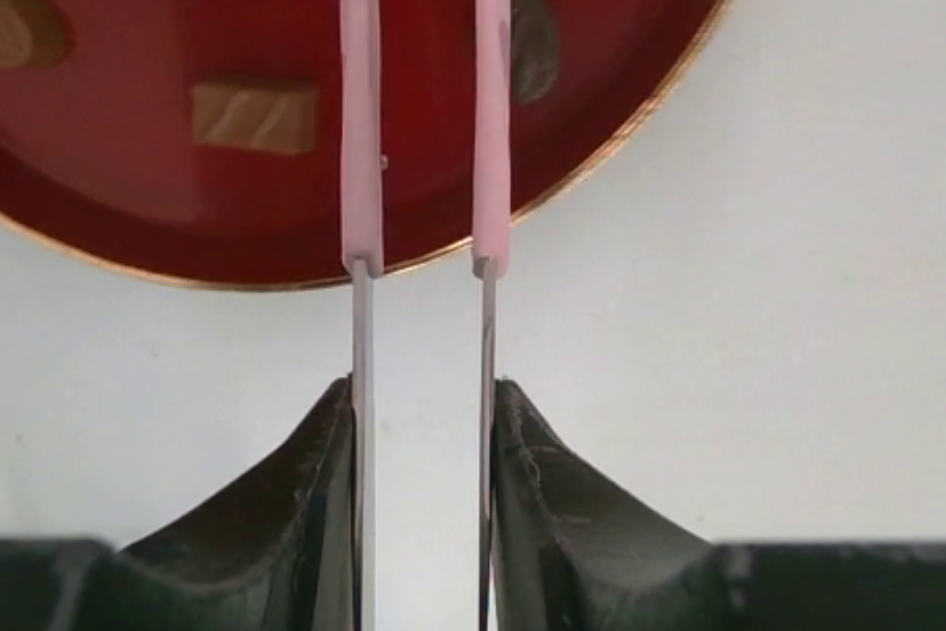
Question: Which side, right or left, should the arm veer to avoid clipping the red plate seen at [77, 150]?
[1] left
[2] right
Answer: 2

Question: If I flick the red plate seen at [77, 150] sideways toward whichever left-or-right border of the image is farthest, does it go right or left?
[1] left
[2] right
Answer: 2

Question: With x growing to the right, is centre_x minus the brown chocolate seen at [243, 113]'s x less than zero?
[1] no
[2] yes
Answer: 1

